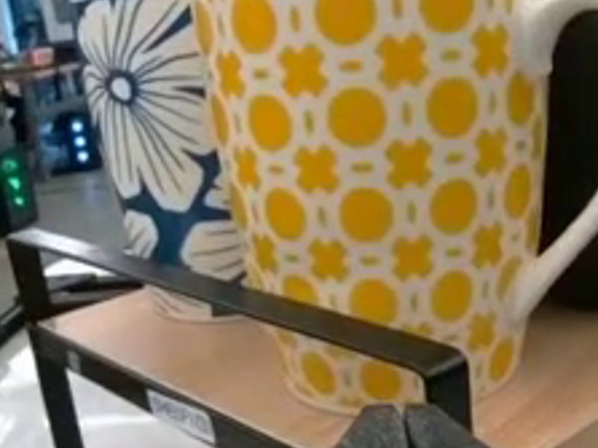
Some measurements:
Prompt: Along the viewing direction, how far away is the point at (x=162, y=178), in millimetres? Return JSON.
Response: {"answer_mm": 279}

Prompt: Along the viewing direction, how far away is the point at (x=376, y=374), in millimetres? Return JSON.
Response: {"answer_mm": 203}

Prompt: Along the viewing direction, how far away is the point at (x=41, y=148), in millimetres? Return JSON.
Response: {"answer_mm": 5142}

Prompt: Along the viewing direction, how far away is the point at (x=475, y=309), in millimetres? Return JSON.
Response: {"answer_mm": 201}

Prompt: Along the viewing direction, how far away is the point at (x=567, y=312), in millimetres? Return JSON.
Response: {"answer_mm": 259}

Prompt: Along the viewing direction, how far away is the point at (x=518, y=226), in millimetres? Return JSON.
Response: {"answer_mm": 203}

